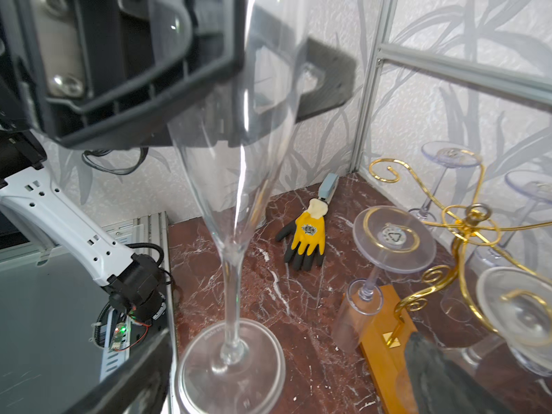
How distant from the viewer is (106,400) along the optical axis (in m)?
0.065

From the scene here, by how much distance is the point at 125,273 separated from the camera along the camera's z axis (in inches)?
16.83

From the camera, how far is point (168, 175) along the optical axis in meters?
0.710

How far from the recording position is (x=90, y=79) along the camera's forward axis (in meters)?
0.082

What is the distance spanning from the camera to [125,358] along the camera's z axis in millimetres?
457

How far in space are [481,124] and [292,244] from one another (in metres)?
0.521

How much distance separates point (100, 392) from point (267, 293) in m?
0.502

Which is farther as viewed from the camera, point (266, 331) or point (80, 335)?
point (80, 335)

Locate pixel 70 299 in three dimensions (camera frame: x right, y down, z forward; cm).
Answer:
(-47.1, 19.8, 55.4)

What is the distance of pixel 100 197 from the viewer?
67.9 cm

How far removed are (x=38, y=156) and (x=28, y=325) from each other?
14.88 inches

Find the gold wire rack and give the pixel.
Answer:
(471, 223)

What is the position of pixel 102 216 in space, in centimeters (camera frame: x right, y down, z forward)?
(-50.9, 2.5, 71.0)

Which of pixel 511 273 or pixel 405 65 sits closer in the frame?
pixel 511 273

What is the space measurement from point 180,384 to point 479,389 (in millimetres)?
147

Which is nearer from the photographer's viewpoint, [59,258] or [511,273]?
[511,273]

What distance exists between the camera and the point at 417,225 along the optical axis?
8.52 inches

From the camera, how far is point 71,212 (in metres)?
0.387
